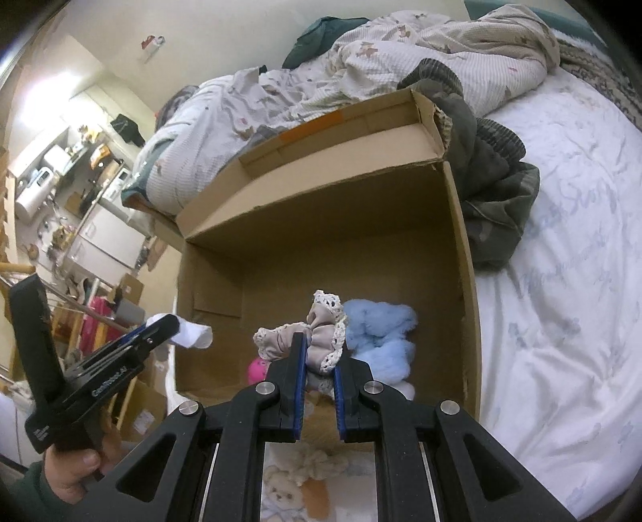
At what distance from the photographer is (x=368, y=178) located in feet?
0.530

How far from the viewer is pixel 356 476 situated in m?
0.182

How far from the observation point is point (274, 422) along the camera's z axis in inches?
2.54

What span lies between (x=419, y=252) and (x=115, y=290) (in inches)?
82.73

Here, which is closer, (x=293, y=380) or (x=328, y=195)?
(x=293, y=380)

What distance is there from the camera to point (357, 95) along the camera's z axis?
32.4cm

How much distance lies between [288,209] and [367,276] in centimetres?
10.6

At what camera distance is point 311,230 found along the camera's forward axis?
248 millimetres

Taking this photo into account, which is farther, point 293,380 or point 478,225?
point 478,225

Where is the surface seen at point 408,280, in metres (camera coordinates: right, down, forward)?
(0.087, 0.002, 0.230)

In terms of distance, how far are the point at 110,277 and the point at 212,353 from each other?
2.502 meters

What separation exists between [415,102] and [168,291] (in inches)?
69.92

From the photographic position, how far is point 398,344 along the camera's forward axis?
0.604 feet

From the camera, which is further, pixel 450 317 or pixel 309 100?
pixel 309 100

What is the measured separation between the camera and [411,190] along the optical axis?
0.560 ft

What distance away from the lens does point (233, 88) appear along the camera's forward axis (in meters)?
0.593

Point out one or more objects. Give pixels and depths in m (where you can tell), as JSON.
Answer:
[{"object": "beige lace-edged scrunchie", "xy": [321, 333]}, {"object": "light blue plush toy", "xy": [381, 337], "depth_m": 0.202}, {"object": "sock", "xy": [192, 335], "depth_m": 0.196}]

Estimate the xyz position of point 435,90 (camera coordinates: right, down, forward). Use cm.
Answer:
(11.3, -18.1, 16.7)
